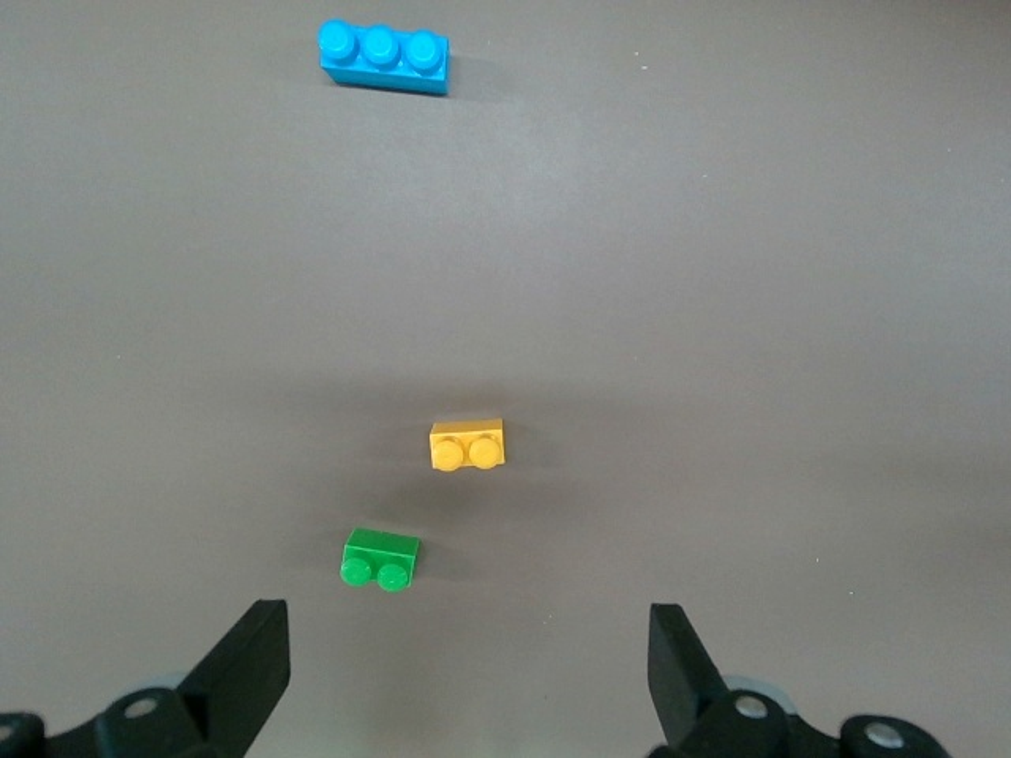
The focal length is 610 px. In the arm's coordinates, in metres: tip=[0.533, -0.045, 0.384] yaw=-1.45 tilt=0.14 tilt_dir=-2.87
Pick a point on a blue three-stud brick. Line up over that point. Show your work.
Blue three-stud brick: pixel (376, 56)
Going straight down, the gripper lands at: (489, 357)
Offset right in the picture ≈ -0.076 m
Offset up in the picture ≈ 0.235 m
Picture right, in the arm's axes = (cos(yaw), sin(yaw)) = (cos(-1.45), sin(-1.45)) = (0.121, -0.993)
Picture up, in the arm's axes = (-sin(yaw), cos(yaw)) = (0.993, 0.121)
Move = offset right × picture right + offset up × picture up = -0.076 × (0.121, -0.993) + 0.235 × (0.993, 0.121) = (0.224, 0.104) m
Goal = tip + move = (0.533, -0.045) + (0.224, 0.104) = (0.757, 0.059) m
Length of the move = √(0.224² + 0.104²) = 0.247 m
Lined up already (within 0.02 m)? 0.247 ≥ 0.02, so no
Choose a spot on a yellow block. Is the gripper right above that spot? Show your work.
Yellow block: pixel (462, 442)
Going straight down, the gripper lands at: (489, 357)
Offset right in the picture ≈ -0.024 m
Offset up in the picture ≈ -0.064 m
Picture right, in the arm's axes = (cos(yaw), sin(yaw)) = (cos(-1.45), sin(-1.45)) = (0.121, -0.993)
Picture up, in the arm's axes = (-sin(yaw), cos(yaw)) = (0.993, 0.121)
Move = offset right × picture right + offset up × picture up = -0.024 × (0.121, -0.993) + (-0.064) × (0.993, 0.121) = (-0.066, 0.016) m
Goal = tip + move = (0.533, -0.045) + (-0.066, 0.016) = (0.467, -0.029) m
Length of the move = √((-0.066)² + 0.016²) = 0.068 m
Lined up (within 0.02 m)? 0.068 ≥ 0.02, so no
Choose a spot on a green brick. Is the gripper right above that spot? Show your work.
Green brick: pixel (376, 556)
Going straight down, the gripper lands at: (489, 357)
Offset right in the picture ≈ -0.102 m
Offset up in the picture ≈ -0.165 m
Picture right, in the arm's axes = (cos(yaw), sin(yaw)) = (cos(-1.45), sin(-1.45)) = (0.121, -0.993)
Picture up, in the arm's axes = (-sin(yaw), cos(yaw)) = (0.993, 0.121)
Move = offset right × picture right + offset up × picture up = -0.102 × (0.121, -0.993) + (-0.165) × (0.993, 0.121) = (-0.176, 0.081) m
Goal = tip + move = (0.533, -0.045) + (-0.176, 0.081) = (0.357, 0.036) m
Length of the move = √((-0.176)² + 0.081²) = 0.194 m
Lined up (within 0.02 m)? 0.194 ≥ 0.02, so no
